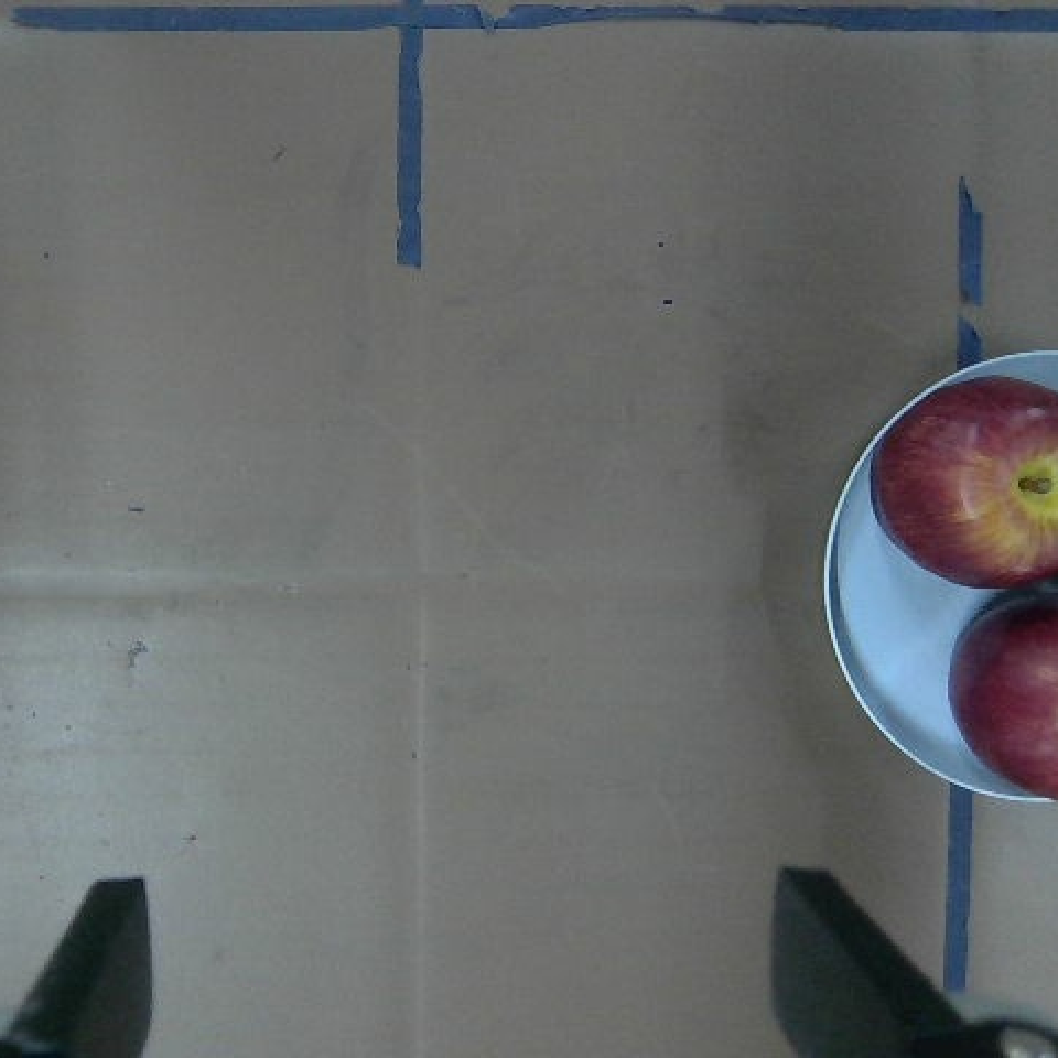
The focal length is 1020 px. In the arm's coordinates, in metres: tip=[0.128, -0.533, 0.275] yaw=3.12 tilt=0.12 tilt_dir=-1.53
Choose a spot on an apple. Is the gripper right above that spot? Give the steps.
Apple: pixel (975, 472)
Where the gripper would land: (416, 685)
Gap right in the picture ≈ 0.195 m
Gap up in the picture ≈ 0.081 m
Picture right, in the arm's axes = (cos(yaw), sin(yaw)) = (cos(3.12), sin(3.12)) = (-1.000, 0.022)
Picture up, in the arm's axes = (-sin(yaw), cos(yaw)) = (-0.022, -1.000)
Move = gap right * picture right + gap up * picture up = 0.195 * (-1.000, 0.022) + 0.081 * (-0.022, -1.000) = (-0.197, -0.077) m
Target = tip + move = (0.128, -0.533) + (-0.197, -0.077) = (-0.069, -0.610) m
Length of the move = sqrt((-0.197)^2 + (-0.077)^2) = 0.212 m
Lined up (within 0.02 m)? 0.212 >= 0.02, so no
